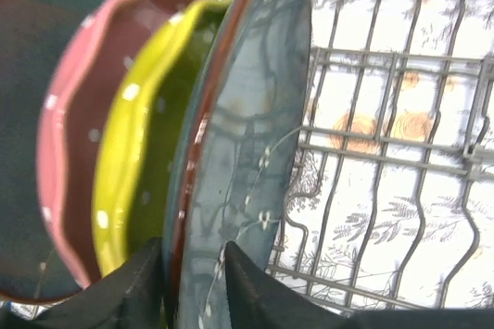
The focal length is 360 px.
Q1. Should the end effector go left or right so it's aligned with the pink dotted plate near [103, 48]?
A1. Left

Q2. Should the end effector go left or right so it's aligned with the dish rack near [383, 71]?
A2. Right

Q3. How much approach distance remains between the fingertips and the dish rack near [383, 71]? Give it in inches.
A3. Approximately 7.2 in

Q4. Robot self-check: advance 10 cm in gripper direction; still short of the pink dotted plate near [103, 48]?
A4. No

